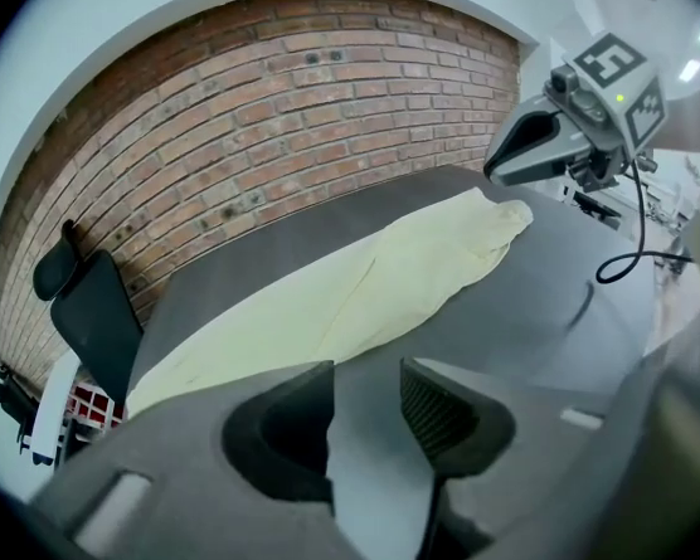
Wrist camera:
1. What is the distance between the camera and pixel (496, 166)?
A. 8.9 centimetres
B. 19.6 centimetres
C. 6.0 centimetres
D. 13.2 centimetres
D
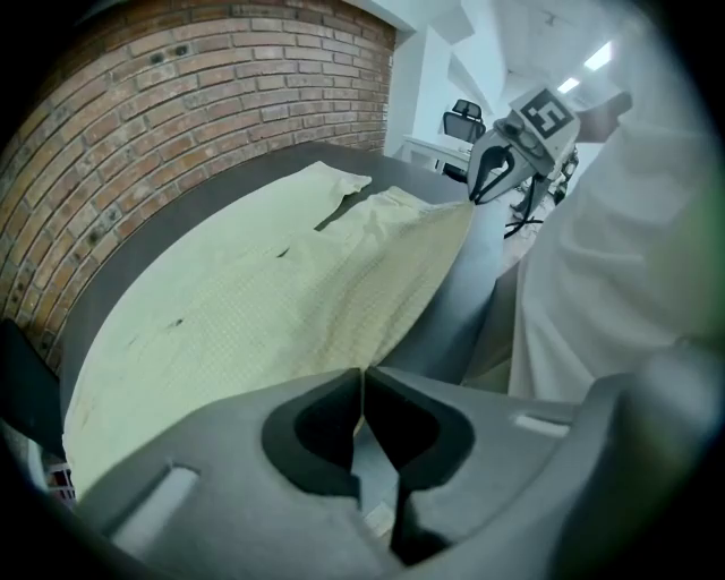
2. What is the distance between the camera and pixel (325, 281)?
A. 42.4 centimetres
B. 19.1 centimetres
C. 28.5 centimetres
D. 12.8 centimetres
B
